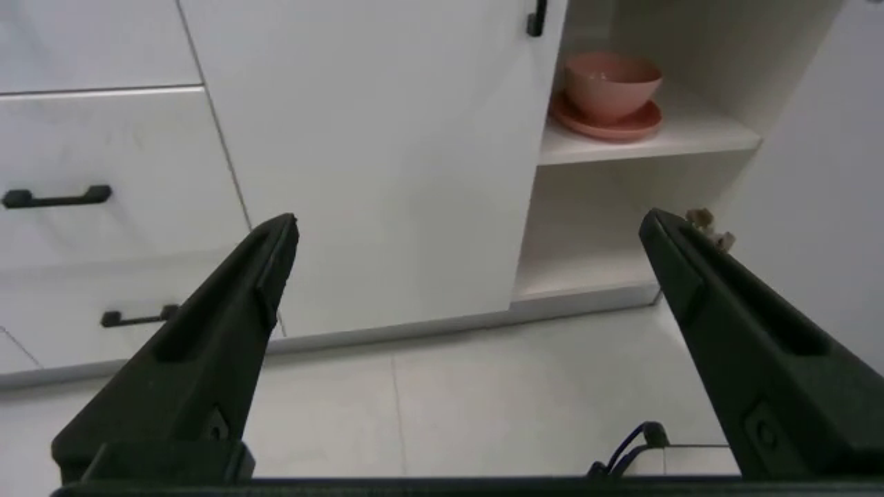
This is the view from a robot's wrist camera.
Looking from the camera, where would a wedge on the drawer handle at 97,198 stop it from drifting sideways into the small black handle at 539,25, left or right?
right
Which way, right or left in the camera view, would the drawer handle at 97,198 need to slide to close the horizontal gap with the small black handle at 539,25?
right
